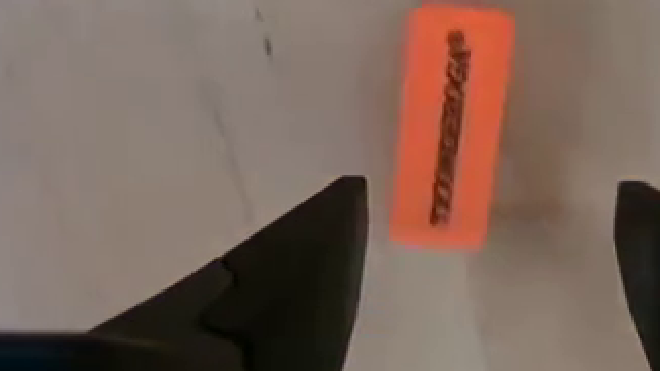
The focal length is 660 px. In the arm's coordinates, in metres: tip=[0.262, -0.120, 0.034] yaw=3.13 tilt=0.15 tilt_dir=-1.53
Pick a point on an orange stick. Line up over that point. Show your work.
Orange stick: at (459, 35)
Spot straight below the gripper: (477, 155)
Offset right in the image: about -0.004 m
Offset up in the image: about 0.025 m
Image right, in the arm's axes = (cos(yaw), sin(yaw)) = (cos(3.13), sin(3.13)) = (-1.000, 0.012)
Image up, in the arm's axes = (-sin(yaw), cos(yaw)) = (-0.012, -1.000)
Move = offset right * image right + offset up * image up = -0.004 * (-1.000, 0.012) + 0.025 * (-0.012, -1.000) = (0.004, -0.025) m
Target = tip + move = (0.262, -0.120) + (0.004, -0.025) = (0.266, -0.145) m
Length of the move = sqrt(0.004^2 + (-0.025)^2) = 0.025 m
Lined up to begin with (within 0.02 m)? 0.025 >= 0.02, so no
